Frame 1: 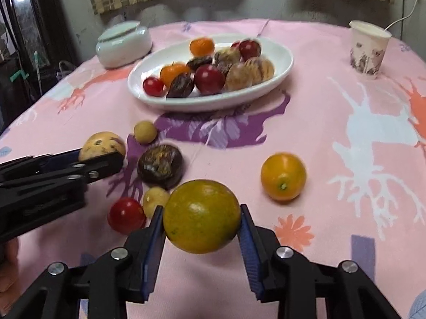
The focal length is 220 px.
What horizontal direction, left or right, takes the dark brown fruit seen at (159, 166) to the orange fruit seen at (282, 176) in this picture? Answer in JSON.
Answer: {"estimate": "right"}
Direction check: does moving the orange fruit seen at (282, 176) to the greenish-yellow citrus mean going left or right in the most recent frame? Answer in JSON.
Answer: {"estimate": "left"}
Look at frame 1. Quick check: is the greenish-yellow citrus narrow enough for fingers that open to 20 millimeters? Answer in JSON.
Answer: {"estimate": false}
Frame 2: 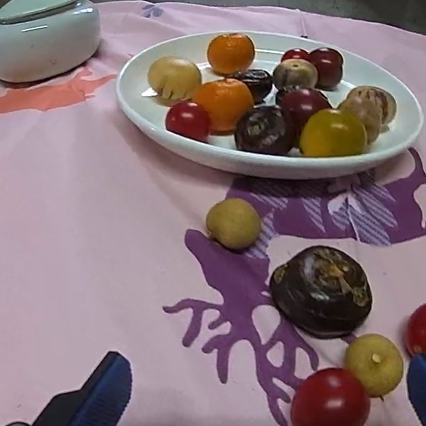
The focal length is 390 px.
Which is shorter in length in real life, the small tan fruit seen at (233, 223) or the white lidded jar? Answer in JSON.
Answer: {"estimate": "small tan fruit"}
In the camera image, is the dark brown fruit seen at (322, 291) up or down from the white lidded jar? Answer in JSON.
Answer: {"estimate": "down"}
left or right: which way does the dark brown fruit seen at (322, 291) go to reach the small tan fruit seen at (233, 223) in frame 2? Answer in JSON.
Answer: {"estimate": "left"}
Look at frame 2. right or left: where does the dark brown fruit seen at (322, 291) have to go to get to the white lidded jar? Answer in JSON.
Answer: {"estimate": "left"}
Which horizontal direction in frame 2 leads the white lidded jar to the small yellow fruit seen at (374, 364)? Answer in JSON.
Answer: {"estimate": "right"}
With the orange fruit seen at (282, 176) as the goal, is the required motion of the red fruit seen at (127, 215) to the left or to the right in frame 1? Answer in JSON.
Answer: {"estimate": "right"}
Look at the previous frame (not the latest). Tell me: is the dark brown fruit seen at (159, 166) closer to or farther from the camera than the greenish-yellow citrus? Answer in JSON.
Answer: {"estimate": "farther"}
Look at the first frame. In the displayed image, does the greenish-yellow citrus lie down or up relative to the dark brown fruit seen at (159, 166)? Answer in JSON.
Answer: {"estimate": "down"}
